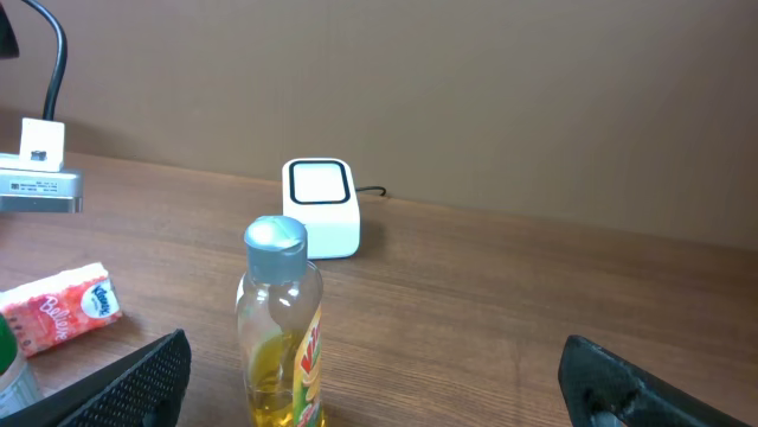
Input: To switch this shot from landscape to portrait, suppose you rotate it a quarter turn to the left, counterclockwise. Would the red packet at (62,306) then sit above or below the bottle at (280,301)?
(a) below (b) above
Output: a
Input: Comparing closeness to the camera, which of these claims is accurate: the red packet at (62,306) is nearer or the bottle at (280,301) is nearer?
(a) the red packet is nearer (b) the bottle is nearer
Output: b
Input: If the image were rotated 180 degrees, which side of the red packet at (62,306) would the bottle at (280,301) be on, left or right?
(a) left (b) right
Output: a
Input: If a photographer sorted just the bottle at (280,301) and the red packet at (62,306) into near and far layers, would the bottle at (280,301) go in the foreground or the background?
(a) the foreground (b) the background
Output: a
